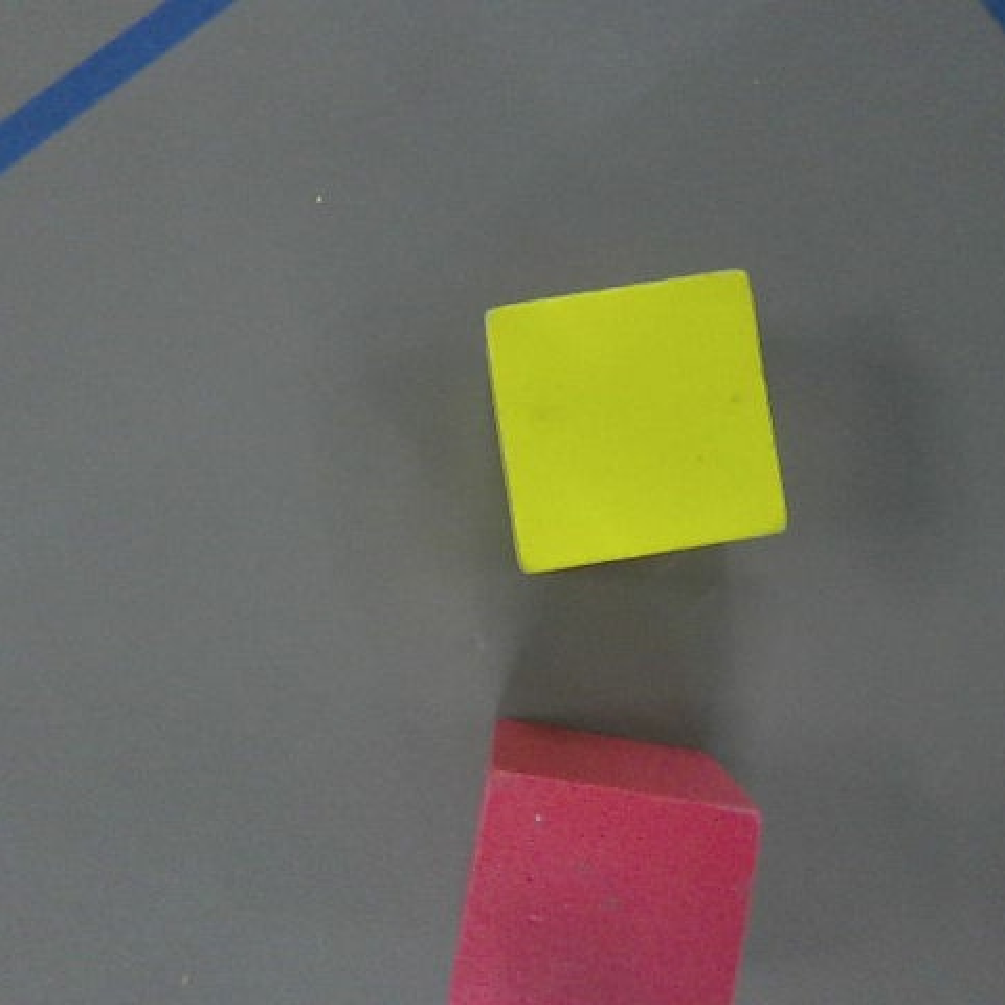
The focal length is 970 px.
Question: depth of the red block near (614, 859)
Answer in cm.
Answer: 17.7 centimeters

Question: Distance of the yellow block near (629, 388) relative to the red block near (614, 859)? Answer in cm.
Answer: 8.6 centimeters

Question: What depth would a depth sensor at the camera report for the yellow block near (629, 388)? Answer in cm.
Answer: 17.6 centimeters

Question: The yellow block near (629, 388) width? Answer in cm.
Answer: 4.9 centimeters

